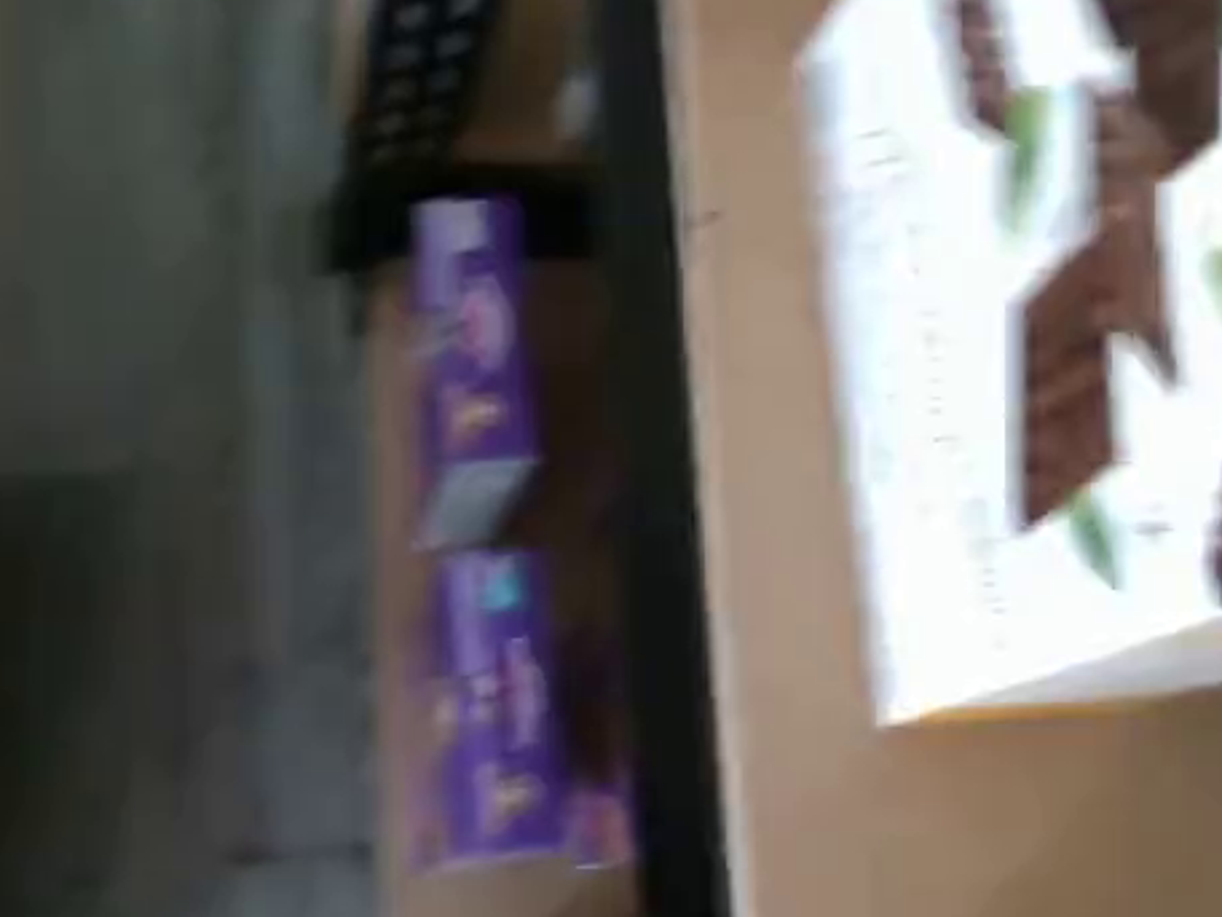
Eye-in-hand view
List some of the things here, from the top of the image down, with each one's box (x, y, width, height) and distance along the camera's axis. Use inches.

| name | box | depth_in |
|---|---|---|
| purple box | [415, 198, 124, 352] | 30.8 |
| purple box | [421, 550, 214, 319] | 29.0 |

